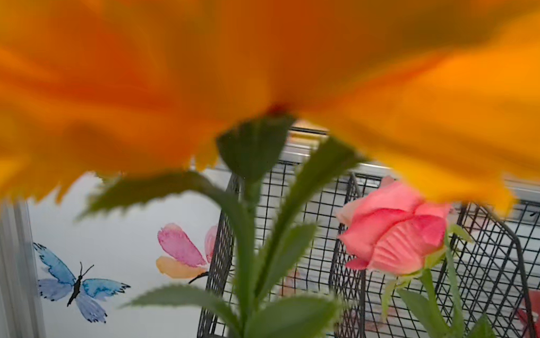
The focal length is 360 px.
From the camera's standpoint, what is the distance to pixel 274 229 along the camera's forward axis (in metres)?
0.09

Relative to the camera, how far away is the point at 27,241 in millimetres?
444

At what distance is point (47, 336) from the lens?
50.7cm

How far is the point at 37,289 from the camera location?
0.47 m

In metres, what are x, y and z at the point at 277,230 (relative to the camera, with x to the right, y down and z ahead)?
(0.001, 0.013, 0.084)

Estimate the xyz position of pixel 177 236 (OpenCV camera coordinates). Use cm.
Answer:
(-11.5, 7.6, 42.9)

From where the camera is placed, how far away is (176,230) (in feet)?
1.40

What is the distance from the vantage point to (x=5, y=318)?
457 mm

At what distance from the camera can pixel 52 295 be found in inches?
18.80

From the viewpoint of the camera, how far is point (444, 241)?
0.21 m

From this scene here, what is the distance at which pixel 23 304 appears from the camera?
18.12 inches
